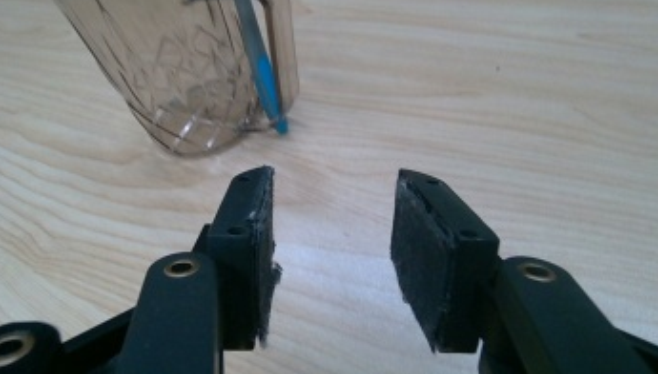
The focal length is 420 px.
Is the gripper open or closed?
The gripper is open.
Find the depth of the mug at (174,54). Report lengths in mm. Just the number.
182
Find the distance between the spot at (256,50) and the camera. Report lengths in mm. Just the number.
185
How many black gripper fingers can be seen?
Two
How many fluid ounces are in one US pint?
16 fluid ounces
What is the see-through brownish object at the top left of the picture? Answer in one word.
Cup
